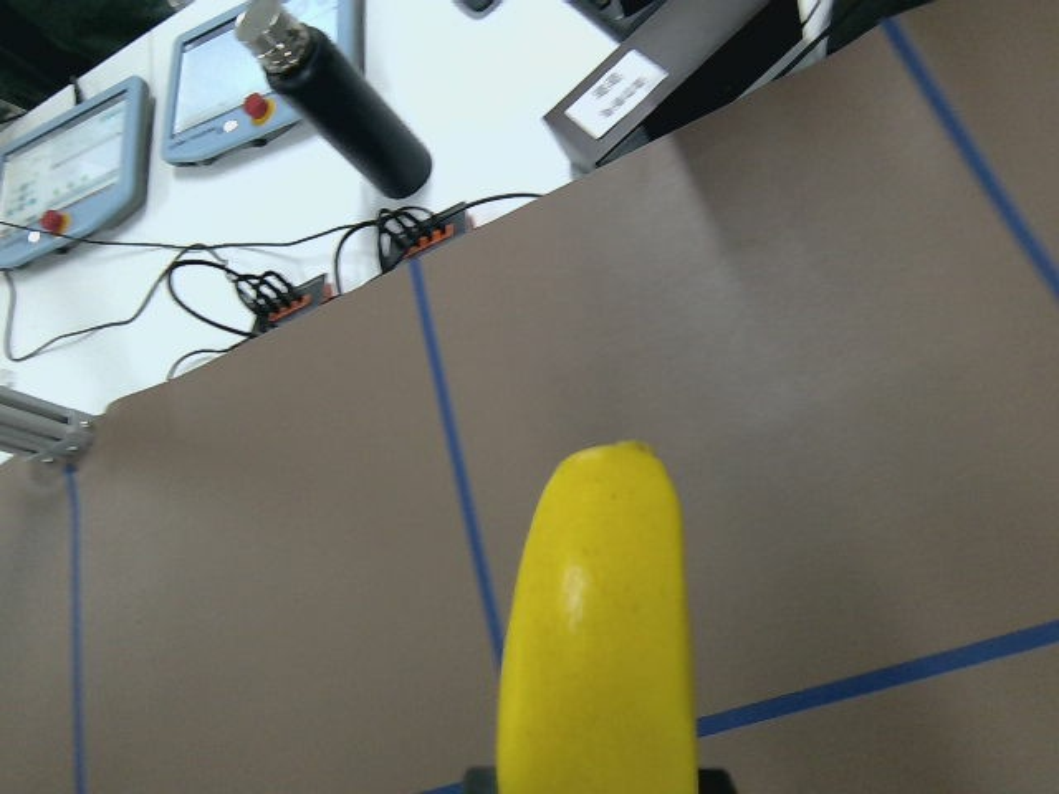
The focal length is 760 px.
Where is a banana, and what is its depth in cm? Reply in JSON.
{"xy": [598, 712], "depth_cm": 12.9}
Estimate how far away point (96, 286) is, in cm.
98.6
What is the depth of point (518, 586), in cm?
15.4
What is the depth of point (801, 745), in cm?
41.9
